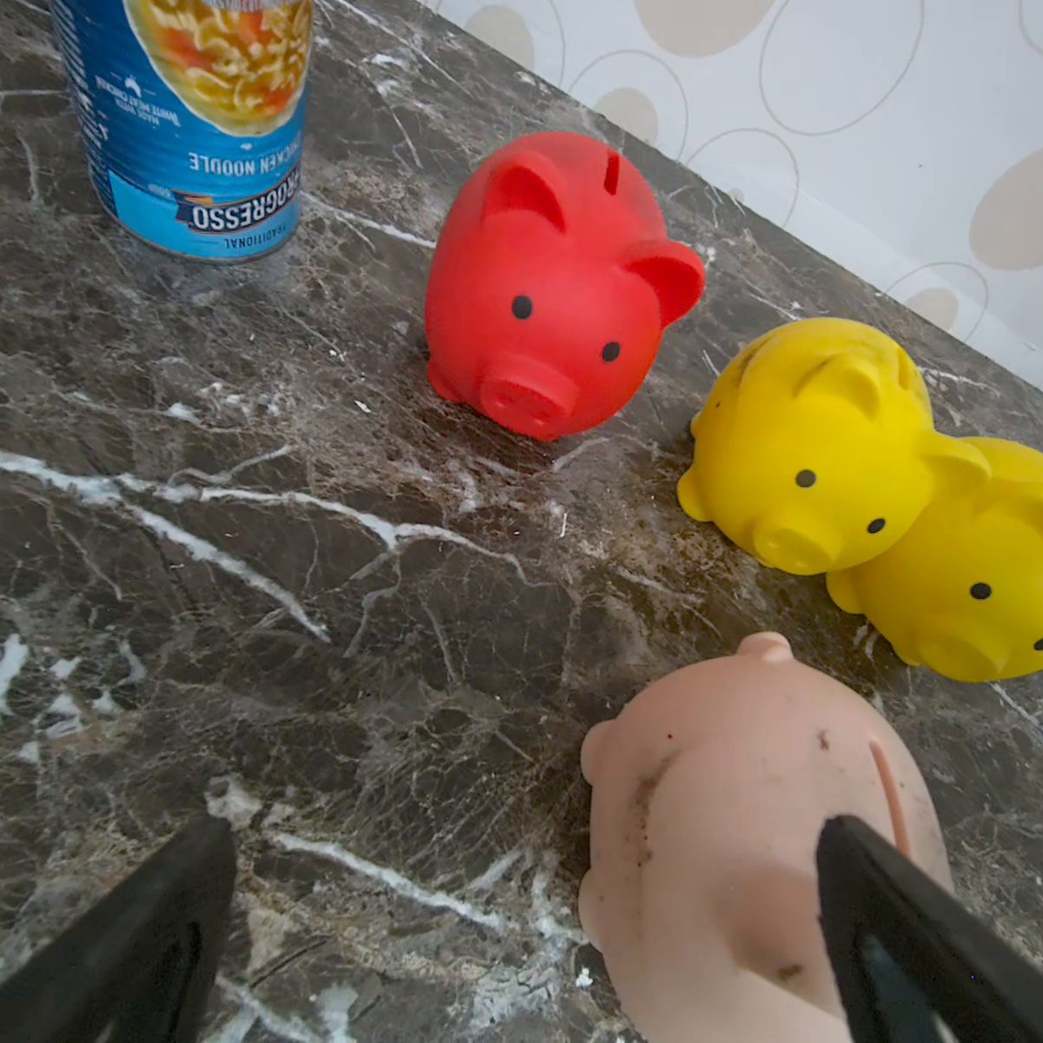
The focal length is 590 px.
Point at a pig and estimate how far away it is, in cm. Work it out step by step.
Position in the image: (826, 461)
Endpoints: (737, 353), (882, 551)
Span in pixels = √((882 − 737)² + (551 − 353)²) = 245 px
Real span ≈ 10.4 cm
Distance from the camera = focal length × real span / span in pixels = 590 × 10.4 / 245 = 25.0 cm
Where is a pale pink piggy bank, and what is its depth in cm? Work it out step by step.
Position in the image: (745, 751)
Endpoints: (591, 938), (921, 777)
Span in pixels = √((921 − 591)² + (938 − 777)²) = 367 px
Real span ≈ 10.2 cm
Distance from the camera = focal length × real span / span in pixels = 590 × 10.2 / 367 = 16.4 cm
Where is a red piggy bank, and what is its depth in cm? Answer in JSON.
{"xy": [565, 280], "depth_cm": 20.2}
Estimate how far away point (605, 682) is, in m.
0.25
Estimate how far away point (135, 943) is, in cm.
7.1
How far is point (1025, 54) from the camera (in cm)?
40.7
